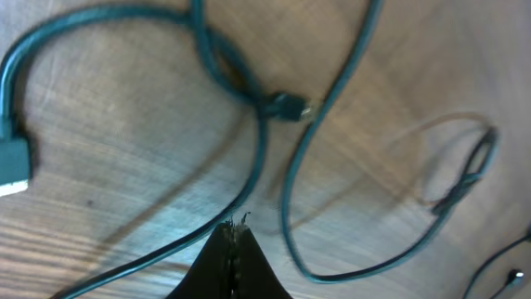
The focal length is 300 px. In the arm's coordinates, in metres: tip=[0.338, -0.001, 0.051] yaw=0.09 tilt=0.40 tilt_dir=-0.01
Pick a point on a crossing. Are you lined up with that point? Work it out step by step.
Crossing: at (259, 101)
Where the gripper would land: (181, 140)
Offset right in the picture ≈ 0.041 m
Offset up in the picture ≈ 0.016 m
Picture right, in the arm's axes = (cos(yaw), sin(yaw)) = (cos(0.09), sin(0.09)) = (0.996, 0.090)
Picture up, in the arm's axes = (-sin(yaw), cos(yaw)) = (-0.090, 0.996)
Move = offset right × picture right + offset up × picture up = 0.041 × (0.996, 0.090) + 0.016 × (-0.090, 0.996) = (0.039, 0.020) m
Target = tip + move = (0.338, -0.001) + (0.039, 0.020) = (0.377, 0.019) m
Length of the move = √(0.039² + 0.020²) = 0.044 m
Lined up (within 0.02 m)? 0.044 ≥ 0.02, so no
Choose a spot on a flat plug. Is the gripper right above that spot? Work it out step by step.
Flat plug: at (6, 162)
Where the gripper would land: (181, 140)
Offset right in the picture ≈ -0.069 m
Offset up in the picture ≈ 0.009 m (as if seen from straight overhead; perspective puts the point's pixel below the landing spot)
Picture right, in the arm's axes = (cos(yaw), sin(yaw)) = (cos(0.09), sin(0.09)) = (0.996, 0.090)
Picture up, in the arm's axes = (-sin(yaw), cos(yaw)) = (-0.090, 0.996)
Move = offset right × picture right + offset up × picture up = -0.069 × (0.996, 0.090) + 0.009 × (-0.090, 0.996) = (-0.070, 0.003) m
Target = tip + move = (0.338, -0.001) + (-0.070, 0.003) = (0.268, 0.002) m
Length of the move = √((-0.070)² + 0.003²) = 0.070 m
Lined up (within 0.02 m)? 0.070 ≥ 0.02, so no
